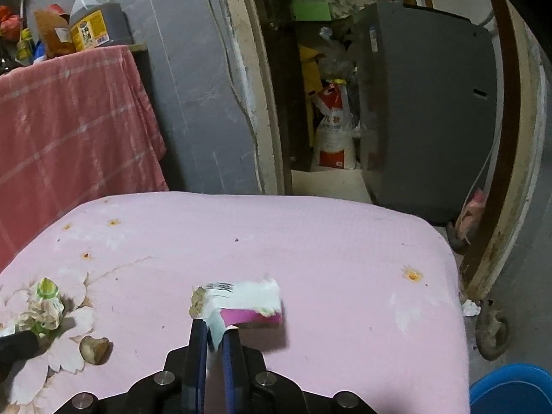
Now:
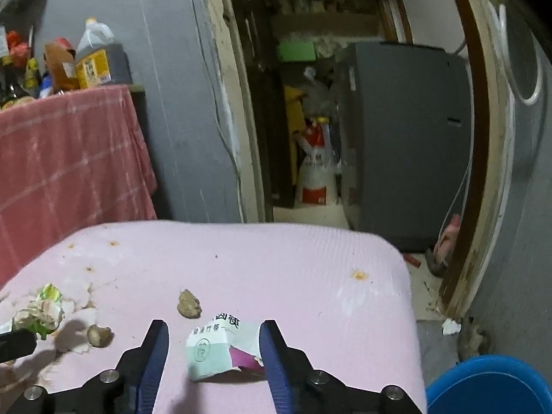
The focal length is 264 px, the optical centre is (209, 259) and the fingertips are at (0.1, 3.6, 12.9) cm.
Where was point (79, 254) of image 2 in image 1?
[76, 236]
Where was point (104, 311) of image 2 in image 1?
[102, 312]
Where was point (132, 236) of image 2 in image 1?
[136, 213]
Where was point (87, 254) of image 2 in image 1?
[85, 236]
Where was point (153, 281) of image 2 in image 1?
[161, 272]
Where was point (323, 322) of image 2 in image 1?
[375, 335]
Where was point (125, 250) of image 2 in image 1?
[128, 231]
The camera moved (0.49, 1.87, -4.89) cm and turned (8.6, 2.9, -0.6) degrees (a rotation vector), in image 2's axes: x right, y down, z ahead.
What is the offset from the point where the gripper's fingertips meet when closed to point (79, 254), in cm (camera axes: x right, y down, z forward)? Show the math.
Same point in image 1: (76, 236)
Lens distortion: large, but it has little effect on this depth
Corrected for the turn = (76, 236) rotated by (-8.6, -2.9, 0.6) degrees = (59, 274)
Parallax in x = 59 - 79 = -20 px
Pixels from centre = 59 - 209 = -150 px
Depth = (focal length * move right - pixels from centre * move ahead) / parallax = (264 * 0.49 - (-150) * (-4.89)) / (-20) = (129.36 - 733.5) / (-20) = -604.14 / (-20) = 30.2 cm
Right of the camera: about -16.4 cm
Down from the camera: about -0.6 cm
From the fingertips = (right, down, depth) - fingertips = (-16.4, -0.6, 30.2) - (0.1, 3.6, 12.9) = (-16.5, -4.2, 17.3) cm
Between the fingers? no
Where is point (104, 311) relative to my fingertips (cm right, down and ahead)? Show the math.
Same point in image 1: (102, 312)
Lens distortion: small
Corrected for the turn = (102, 312) rotated by (-8.6, -2.9, 0.6) degrees = (80, 355)
Parallax in y = 355 - 311 = 44 px
Pixels from centre = 355 - 259 = 96 px
Depth = (focal length * move down - pixels from centre * move ahead) / parallax = (264 * 1.87 - 96 * (-4.89)) / 44 = (493.68 - (-469.44)) / 44 = 963.12 / 44 = 21.9 cm
Right of the camera: about -9.4 cm
Down from the camera: about 4.7 cm
From the fingertips = (right, down, depth) - fingertips = (-9.4, 4.7, 21.9) - (0.1, 3.6, 12.9) = (-9.5, 1.1, 9.0) cm
Between the fingers? no
